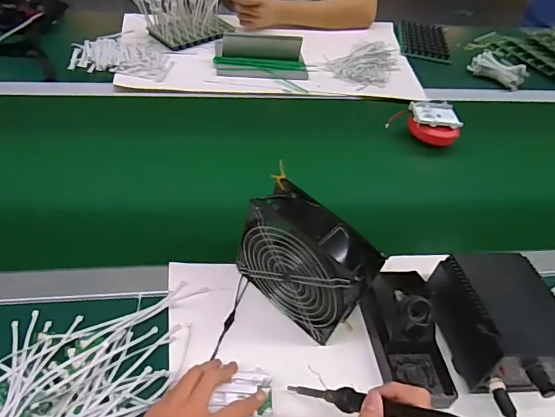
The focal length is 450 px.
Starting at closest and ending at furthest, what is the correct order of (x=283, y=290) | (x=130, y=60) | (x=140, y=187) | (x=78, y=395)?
(x=78, y=395)
(x=283, y=290)
(x=130, y=60)
(x=140, y=187)

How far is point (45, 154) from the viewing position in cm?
87.3

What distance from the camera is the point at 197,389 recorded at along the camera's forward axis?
0.446 metres

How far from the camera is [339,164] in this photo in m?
1.068

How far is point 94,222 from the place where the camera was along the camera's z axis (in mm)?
977

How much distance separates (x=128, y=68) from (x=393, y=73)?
58.3cm

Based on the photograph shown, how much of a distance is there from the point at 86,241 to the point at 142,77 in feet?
1.290

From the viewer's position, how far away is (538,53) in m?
1.161

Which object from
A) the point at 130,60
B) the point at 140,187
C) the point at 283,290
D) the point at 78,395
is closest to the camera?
the point at 78,395

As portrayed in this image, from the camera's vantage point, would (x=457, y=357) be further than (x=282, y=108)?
No

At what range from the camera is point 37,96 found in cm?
80.5

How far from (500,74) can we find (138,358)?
95.7cm

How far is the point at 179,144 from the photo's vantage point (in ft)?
3.312

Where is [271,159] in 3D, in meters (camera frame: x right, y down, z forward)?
(-0.017, -0.117, 1.061)

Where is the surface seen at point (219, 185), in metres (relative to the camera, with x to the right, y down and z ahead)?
(-0.144, -0.058, 1.084)

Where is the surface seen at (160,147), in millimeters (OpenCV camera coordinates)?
(-267, -138, 989)

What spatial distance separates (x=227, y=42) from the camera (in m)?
0.939

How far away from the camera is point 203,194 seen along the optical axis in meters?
1.072

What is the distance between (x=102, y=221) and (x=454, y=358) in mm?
749

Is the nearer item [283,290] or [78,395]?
[78,395]

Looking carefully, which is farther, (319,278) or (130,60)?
(130,60)

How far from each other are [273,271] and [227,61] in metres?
0.573

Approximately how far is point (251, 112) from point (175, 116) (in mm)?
175
